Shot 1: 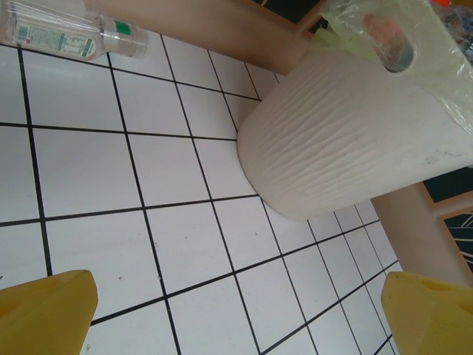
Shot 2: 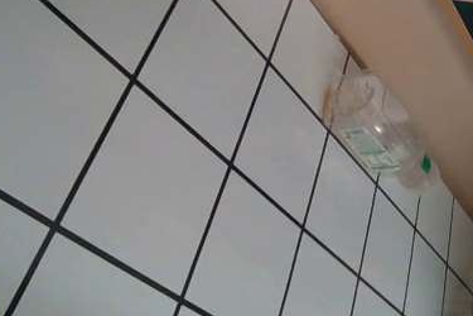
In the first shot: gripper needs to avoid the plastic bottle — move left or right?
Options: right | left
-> right
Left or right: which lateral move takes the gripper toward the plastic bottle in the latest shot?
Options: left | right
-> right
